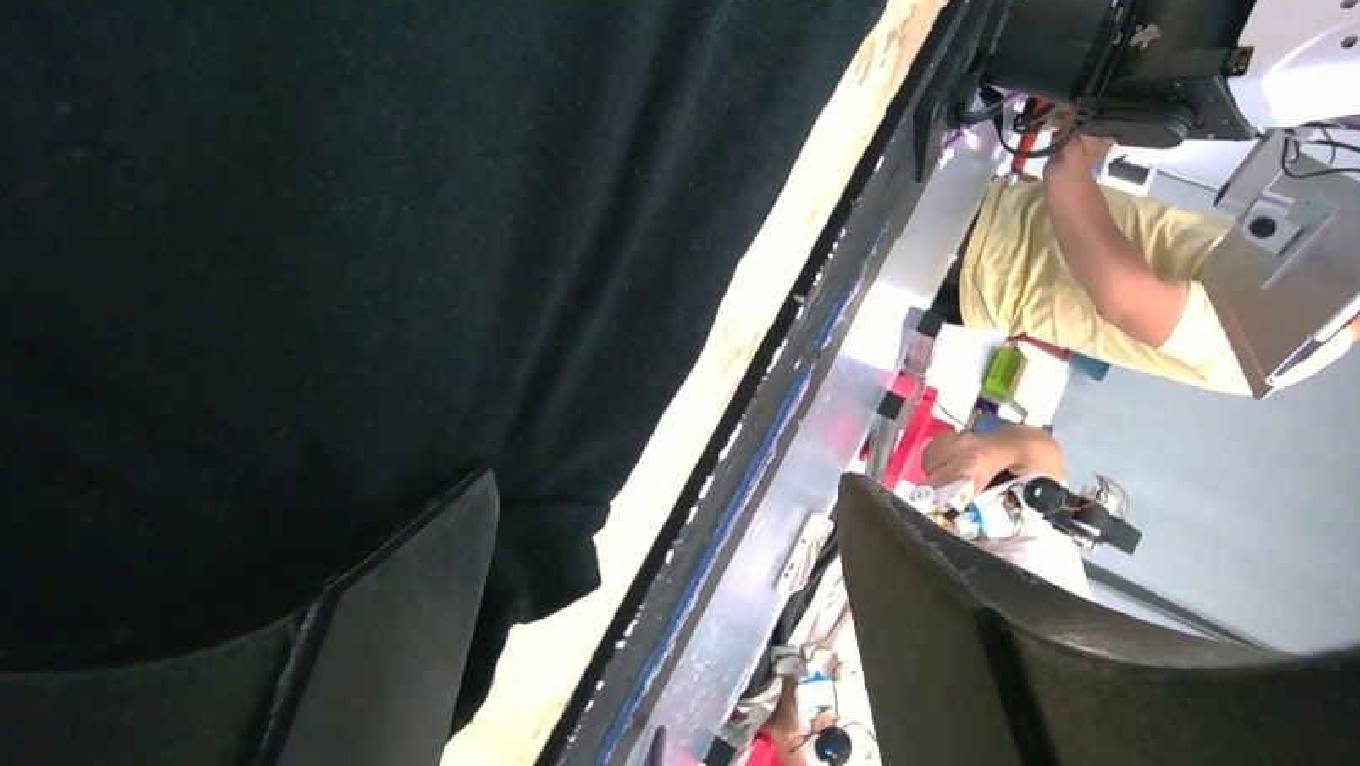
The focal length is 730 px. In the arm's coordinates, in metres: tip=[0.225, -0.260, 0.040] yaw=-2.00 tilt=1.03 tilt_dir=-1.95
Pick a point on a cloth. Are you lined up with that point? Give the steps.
Cloth: pixel (376, 185)
Where the gripper would land if it went straight down: (580, 441)
Offset right in the image ≈ -0.022 m
Offset up in the image ≈ 0.072 m
Image right, in the arm's axes = (cos(yaw), sin(yaw)) = (cos(-2.00), sin(-2.00)) = (-0.416, -0.909)
Image up, in the arm's axes = (-sin(yaw), cos(yaw)) = (0.909, -0.416)
Move = offset right · image right + offset up · image up = -0.022 · (-0.416, -0.909) + 0.072 · (0.909, -0.416) = (0.075, -0.010) m
Target = tip + move = (0.225, -0.260) + (0.075, -0.010) = (0.300, -0.270) m
Length of the move = √(0.075² + (-0.010)²) = 0.076 m
Lined up (within 0.02 m)? 0.076 ≥ 0.02, so no
